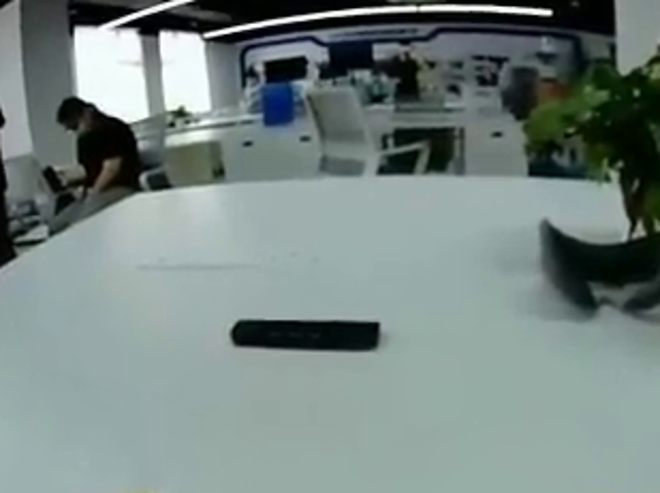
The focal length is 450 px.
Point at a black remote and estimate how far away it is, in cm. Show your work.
Location: (297, 336)
Edges: (231, 336), (379, 336)
Span in pixels = 379 - 231 = 148 px
Real span ≈ 15.3 cm
Depth = focal length × real span / span in pixels = 450 × 15.3 / 148 = 46.5 cm
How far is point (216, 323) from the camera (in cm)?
49.1
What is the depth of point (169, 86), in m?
4.57
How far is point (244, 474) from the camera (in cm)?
29.1
